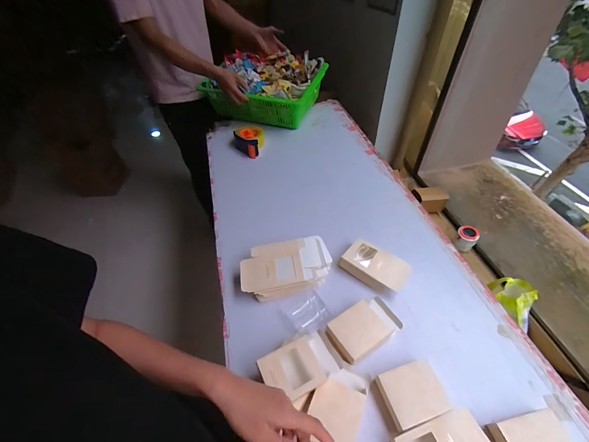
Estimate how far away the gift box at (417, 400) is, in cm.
52.1
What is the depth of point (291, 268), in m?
0.676
